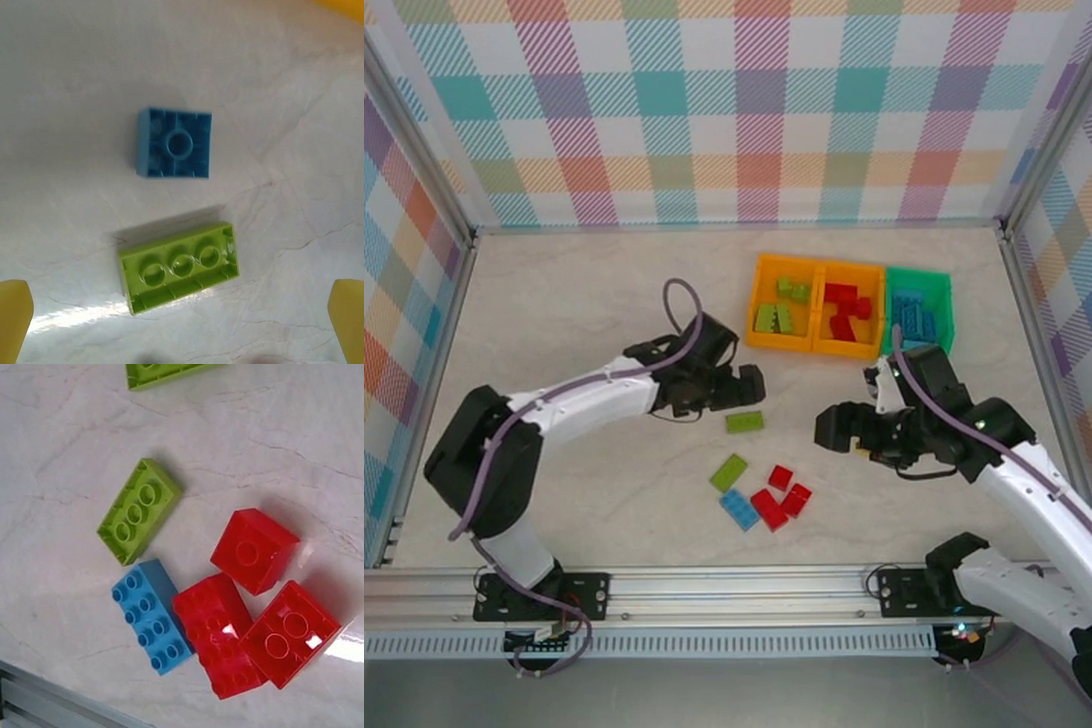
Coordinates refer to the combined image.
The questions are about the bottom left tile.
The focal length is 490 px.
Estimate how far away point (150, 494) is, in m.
0.296
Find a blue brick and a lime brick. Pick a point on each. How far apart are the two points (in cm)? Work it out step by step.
Blue brick: pixel (154, 614), depth ~ 29.3 cm
Lime brick: pixel (142, 510), depth ~ 29.6 cm
Difference across the image ~ 6.3 cm
Depth difference = 29.6 - 29.3 = 0.3 cm
Distance = sqrt(difference across the image**2 + depth difference**2) = sqrt(6.3**2 + 0.3**2) = 6.3 cm
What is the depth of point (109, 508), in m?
0.329
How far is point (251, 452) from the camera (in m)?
0.258
